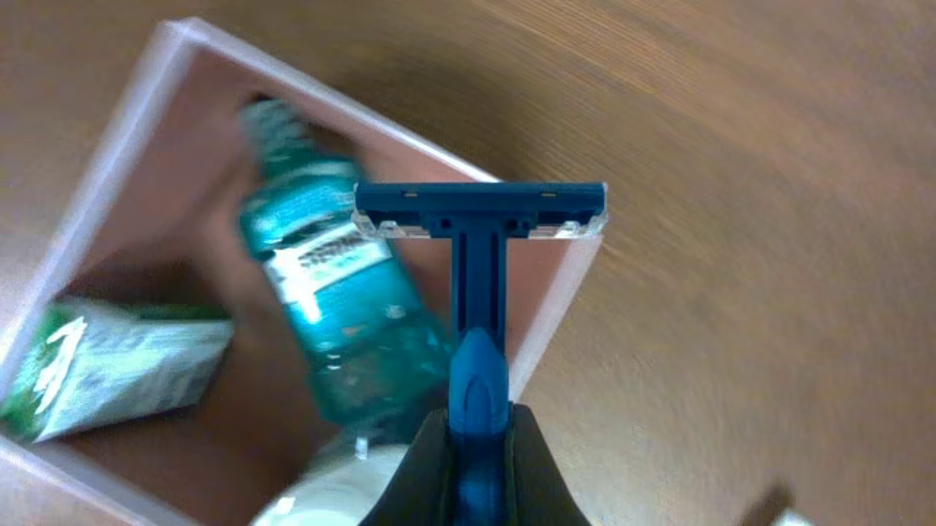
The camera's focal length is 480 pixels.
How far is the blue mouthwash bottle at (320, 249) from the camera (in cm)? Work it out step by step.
Real size ≈ 18.1 cm
Endpoints: (249, 104), (400, 409)
Size in pixels = √((400 - 249)² + (409 - 104)²) = 340 px
Distance from the camera = focal length · real size / size in pixels = 480 · 18.1 / 340 = 25.6 cm
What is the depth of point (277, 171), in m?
0.250
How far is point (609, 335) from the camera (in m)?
0.279
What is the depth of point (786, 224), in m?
0.278
